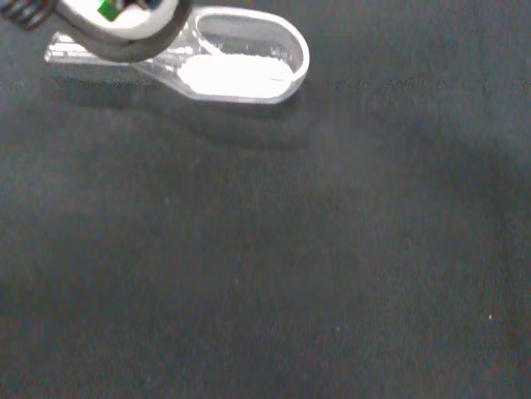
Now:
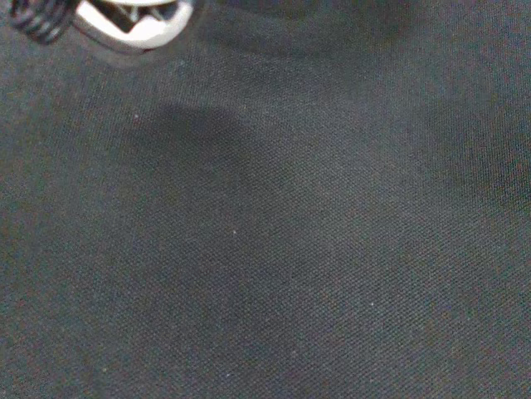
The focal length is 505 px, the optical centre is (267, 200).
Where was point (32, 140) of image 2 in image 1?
[100, 218]
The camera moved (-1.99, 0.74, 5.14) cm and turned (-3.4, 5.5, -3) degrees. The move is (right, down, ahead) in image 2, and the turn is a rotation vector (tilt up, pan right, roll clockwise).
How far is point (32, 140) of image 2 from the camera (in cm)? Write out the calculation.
In image 1: (100, 218)
Lens distortion: small
Without the rotation = (100, 218) rotated by (3.4, -5.5, 3) degrees = (44, 178)
Disparity in y = 178 − 140 = 38 px
Pixels from centre = 178 − 200 = -22 px
Depth = (focal length × move down − pixels from centre × move ahead) / disparity = (505 × 0.74 − (-22) × 5.14) / 38 = (373.7 − (-113.08)) / 38 = 486.78 / 38 = 12.8 cm
